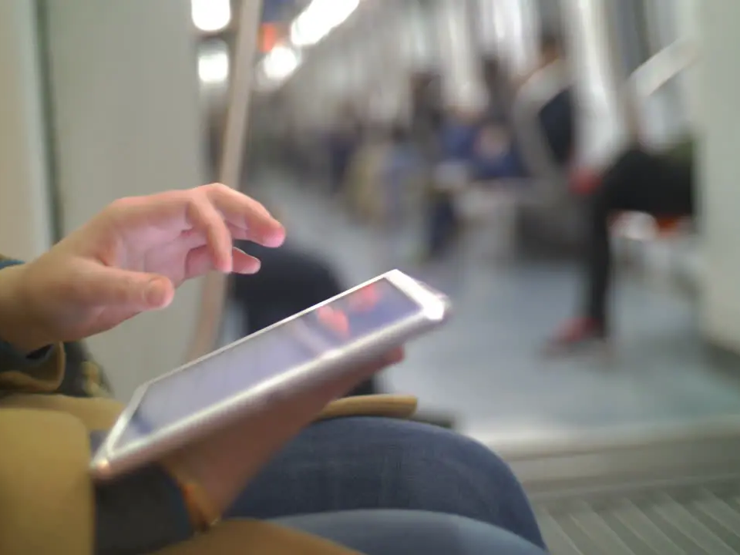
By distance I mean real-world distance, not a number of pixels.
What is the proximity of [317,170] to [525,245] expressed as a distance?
1.34 m

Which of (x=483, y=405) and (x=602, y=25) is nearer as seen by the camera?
(x=483, y=405)

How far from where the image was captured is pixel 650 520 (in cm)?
90

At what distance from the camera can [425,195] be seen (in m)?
3.11

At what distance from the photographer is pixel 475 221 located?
10.5 ft

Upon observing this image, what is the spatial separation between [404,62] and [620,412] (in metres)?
2.87

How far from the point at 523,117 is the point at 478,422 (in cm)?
171

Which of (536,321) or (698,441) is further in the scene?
(536,321)

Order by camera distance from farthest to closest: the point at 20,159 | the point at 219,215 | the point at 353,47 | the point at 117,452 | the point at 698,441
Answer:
the point at 353,47 > the point at 698,441 > the point at 20,159 > the point at 219,215 > the point at 117,452

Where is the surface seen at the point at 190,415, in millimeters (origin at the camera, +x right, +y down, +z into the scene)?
(-76, 58, 294)

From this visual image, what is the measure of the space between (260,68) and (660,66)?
5.94 ft

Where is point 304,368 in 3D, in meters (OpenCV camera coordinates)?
(-0.03, 0.04, 0.29)

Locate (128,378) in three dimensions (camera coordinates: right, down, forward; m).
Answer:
(-0.35, 0.15, 1.02)

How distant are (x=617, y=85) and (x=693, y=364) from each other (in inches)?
50.6

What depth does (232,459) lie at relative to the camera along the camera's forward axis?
0.32 metres

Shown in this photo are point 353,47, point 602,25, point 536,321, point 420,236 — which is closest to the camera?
point 536,321

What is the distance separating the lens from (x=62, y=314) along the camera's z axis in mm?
421

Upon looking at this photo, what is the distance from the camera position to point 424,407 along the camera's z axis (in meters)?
1.20

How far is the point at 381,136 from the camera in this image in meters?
3.25

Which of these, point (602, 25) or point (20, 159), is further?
point (602, 25)

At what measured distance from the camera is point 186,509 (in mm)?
310

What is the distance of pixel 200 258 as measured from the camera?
472 millimetres

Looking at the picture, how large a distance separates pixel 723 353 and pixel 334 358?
151 cm
